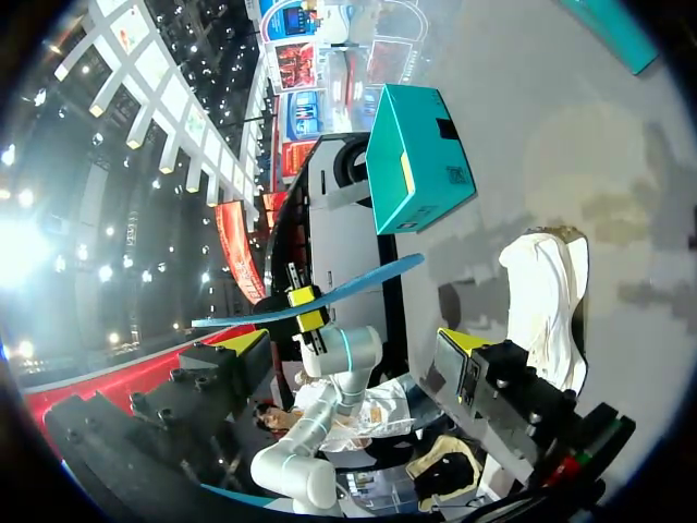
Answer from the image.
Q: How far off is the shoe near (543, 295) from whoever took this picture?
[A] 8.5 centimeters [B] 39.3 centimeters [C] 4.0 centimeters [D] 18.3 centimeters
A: [D] 18.3 centimeters
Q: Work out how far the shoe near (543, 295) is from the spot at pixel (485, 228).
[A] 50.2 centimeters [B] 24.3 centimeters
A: [B] 24.3 centimeters
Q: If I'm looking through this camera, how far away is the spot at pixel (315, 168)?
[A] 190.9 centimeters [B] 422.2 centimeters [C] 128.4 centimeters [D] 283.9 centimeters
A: [D] 283.9 centimeters
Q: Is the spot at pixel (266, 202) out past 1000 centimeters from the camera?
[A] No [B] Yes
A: [A] No
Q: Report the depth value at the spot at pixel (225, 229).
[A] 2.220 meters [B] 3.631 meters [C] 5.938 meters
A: [C] 5.938 meters
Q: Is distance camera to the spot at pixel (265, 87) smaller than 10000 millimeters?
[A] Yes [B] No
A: [A] Yes
